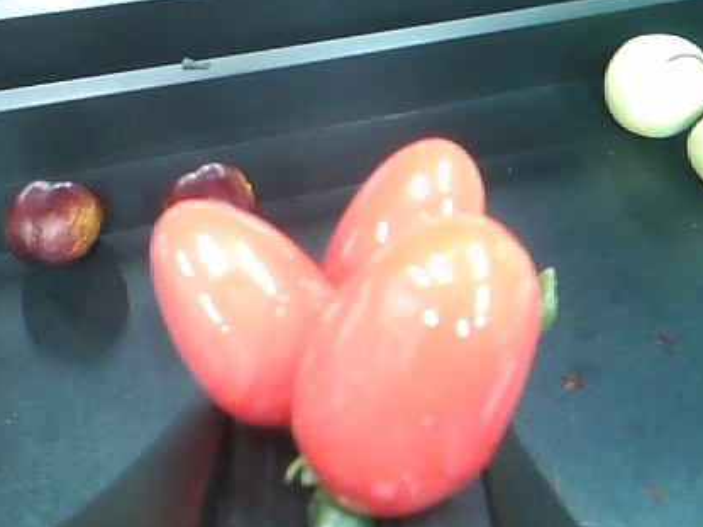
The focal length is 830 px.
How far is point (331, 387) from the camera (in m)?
0.088
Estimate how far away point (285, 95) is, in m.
0.672
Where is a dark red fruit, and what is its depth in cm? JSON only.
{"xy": [53, 226], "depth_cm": 55.6}
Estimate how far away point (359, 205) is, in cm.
14.3
